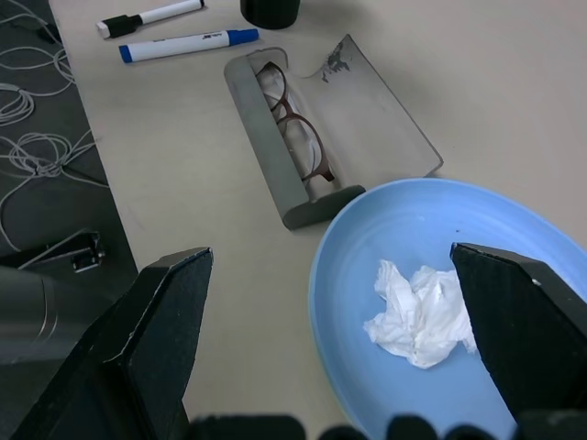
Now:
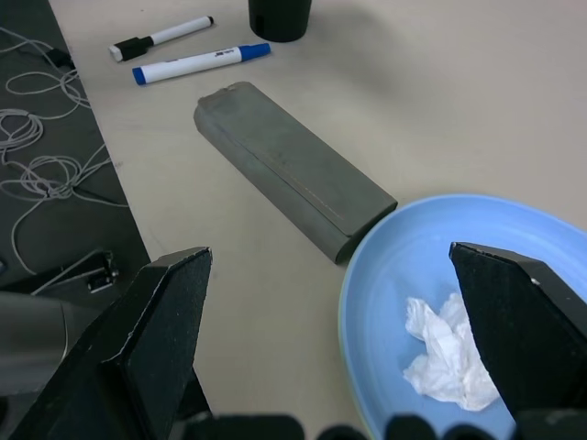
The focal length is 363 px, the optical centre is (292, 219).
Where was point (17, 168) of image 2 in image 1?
[6, 143]
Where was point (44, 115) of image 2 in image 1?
[36, 92]
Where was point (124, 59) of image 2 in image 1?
[111, 36]
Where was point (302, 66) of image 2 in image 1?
[290, 53]
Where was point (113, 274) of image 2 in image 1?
[99, 255]
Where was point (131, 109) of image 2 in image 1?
[117, 86]
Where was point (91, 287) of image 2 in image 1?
[76, 266]
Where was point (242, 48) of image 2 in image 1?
[230, 32]
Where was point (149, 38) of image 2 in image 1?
[137, 16]
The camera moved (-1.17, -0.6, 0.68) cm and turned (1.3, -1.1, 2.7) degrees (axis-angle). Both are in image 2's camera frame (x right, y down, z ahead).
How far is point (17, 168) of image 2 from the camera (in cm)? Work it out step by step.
In image 1: (6, 143)
Lens distortion: too large to triangulate
Depth ≈ 104.2 cm
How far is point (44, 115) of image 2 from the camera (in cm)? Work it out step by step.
In image 1: (36, 92)
Lens distortion: too large to triangulate
Depth ≈ 116.2 cm
